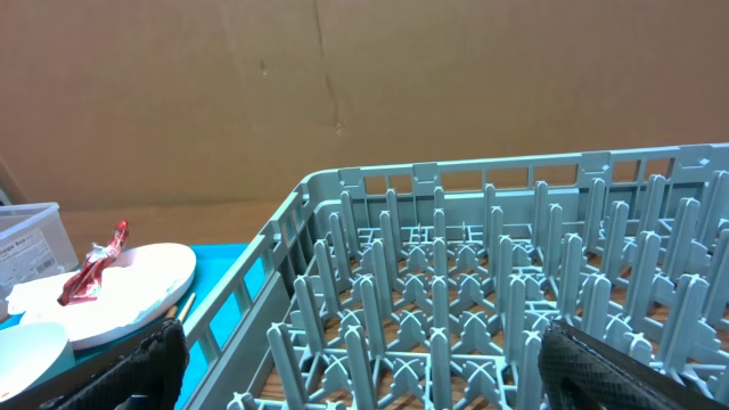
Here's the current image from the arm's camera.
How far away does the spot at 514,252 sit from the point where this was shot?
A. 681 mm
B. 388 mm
B. 388 mm
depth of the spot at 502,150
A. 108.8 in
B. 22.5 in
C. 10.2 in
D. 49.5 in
B. 22.5 in
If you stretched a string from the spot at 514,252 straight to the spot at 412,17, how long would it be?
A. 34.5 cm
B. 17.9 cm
A. 34.5 cm
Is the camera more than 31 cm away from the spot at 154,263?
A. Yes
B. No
A. Yes
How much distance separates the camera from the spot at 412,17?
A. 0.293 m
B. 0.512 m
B. 0.512 m
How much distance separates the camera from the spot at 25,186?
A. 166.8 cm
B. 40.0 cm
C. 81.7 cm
C. 81.7 cm
